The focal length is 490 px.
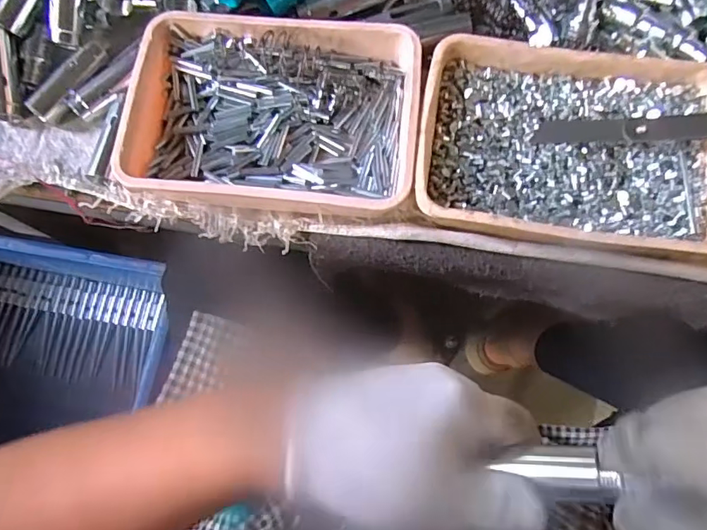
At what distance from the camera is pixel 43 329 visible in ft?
2.146

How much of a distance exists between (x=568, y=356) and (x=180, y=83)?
58.2 centimetres

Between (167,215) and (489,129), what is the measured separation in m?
0.239

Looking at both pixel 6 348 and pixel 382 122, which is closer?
pixel 382 122

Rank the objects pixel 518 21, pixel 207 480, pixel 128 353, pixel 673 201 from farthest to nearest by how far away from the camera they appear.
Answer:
pixel 128 353 → pixel 518 21 → pixel 673 201 → pixel 207 480

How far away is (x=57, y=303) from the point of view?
0.653 metres

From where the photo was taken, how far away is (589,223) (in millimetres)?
329

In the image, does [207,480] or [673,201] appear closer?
[207,480]

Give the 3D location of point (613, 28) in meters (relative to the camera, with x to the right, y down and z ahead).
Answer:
(0.189, -0.173, 0.353)

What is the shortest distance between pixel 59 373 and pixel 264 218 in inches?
18.69

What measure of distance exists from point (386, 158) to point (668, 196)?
0.191 meters

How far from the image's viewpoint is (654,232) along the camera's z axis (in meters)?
0.324

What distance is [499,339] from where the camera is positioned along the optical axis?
83.0 centimetres

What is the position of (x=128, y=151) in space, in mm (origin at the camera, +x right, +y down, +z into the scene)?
(-153, -77, 333)

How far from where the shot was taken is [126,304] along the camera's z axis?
2.130 ft

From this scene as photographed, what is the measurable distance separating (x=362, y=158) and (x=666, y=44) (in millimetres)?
230

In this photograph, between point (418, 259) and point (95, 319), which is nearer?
point (418, 259)

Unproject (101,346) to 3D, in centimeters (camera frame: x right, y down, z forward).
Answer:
(-33.1, 10.7, 64.8)

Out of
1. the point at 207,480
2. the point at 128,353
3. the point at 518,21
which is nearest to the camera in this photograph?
the point at 207,480

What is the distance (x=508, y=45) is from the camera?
340mm

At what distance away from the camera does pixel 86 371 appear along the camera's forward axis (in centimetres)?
64.9

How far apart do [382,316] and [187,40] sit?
0.468 meters

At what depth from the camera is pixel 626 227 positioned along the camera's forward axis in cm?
32.6
